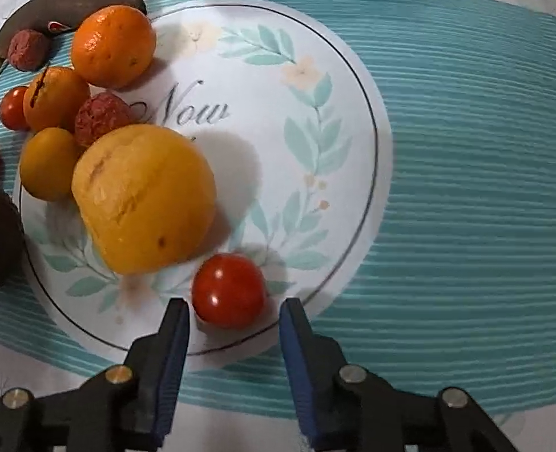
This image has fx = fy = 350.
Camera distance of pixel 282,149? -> about 14.7 cm
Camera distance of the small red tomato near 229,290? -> about 11.3 cm
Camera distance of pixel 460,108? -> about 14.3 cm
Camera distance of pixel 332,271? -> about 13.2 cm
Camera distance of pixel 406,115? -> about 14.4 cm
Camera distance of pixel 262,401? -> about 12.2 cm
